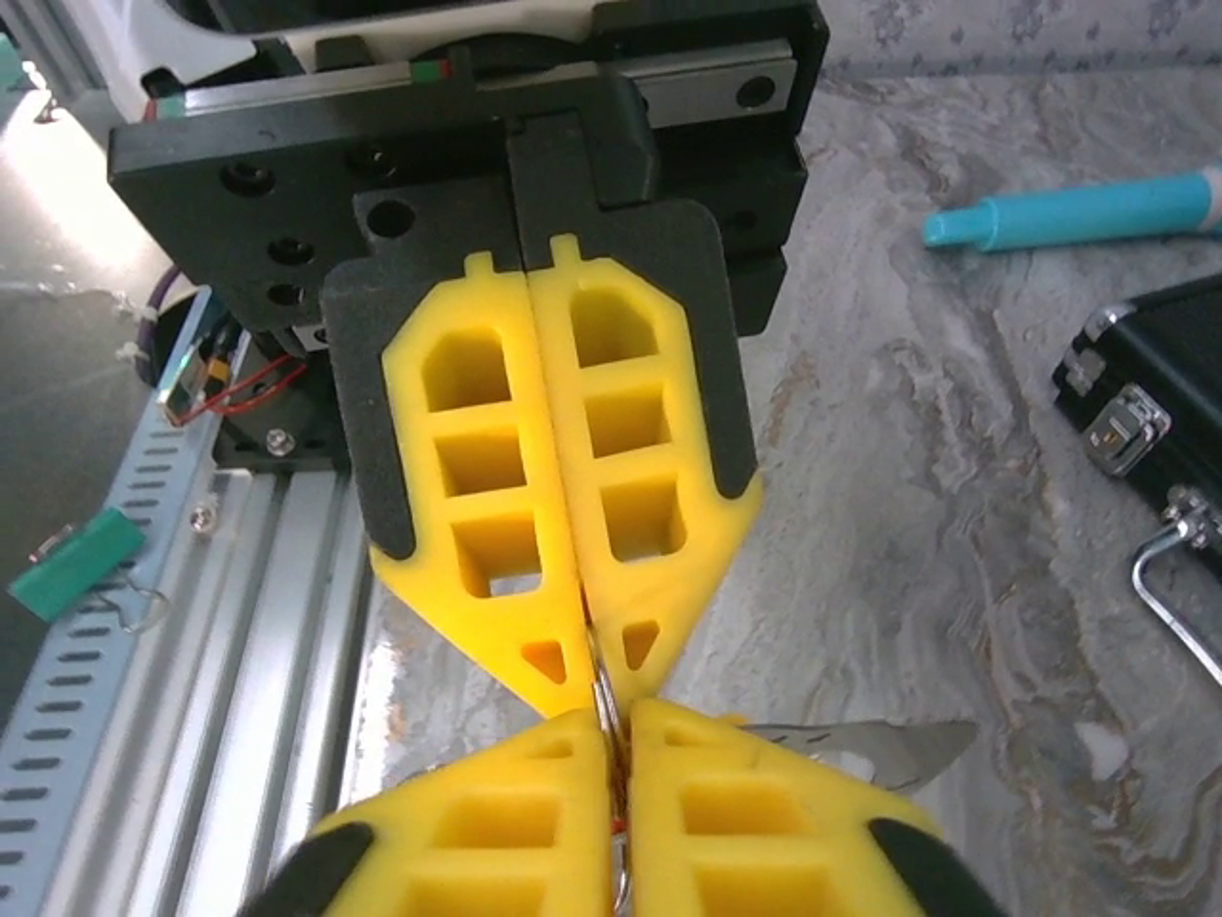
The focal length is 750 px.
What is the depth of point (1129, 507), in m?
0.35
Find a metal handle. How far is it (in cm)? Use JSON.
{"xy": [1186, 530], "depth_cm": 31.3}
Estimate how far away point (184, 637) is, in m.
0.32
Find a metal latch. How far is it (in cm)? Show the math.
Pixel: (1135, 421)
Opposite edges: (1095, 461), (1154, 401)
Size in the image = √((1154 - 1095)² + (461 - 401)²) = 84 px
Physical size ≈ 4.0 cm
Distance = focal length · physical size / size in the image = 750 · 4.0 / 84 = 35.7 cm
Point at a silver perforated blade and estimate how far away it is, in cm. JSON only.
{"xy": [909, 755], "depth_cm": 28.5}
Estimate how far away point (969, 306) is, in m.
0.44
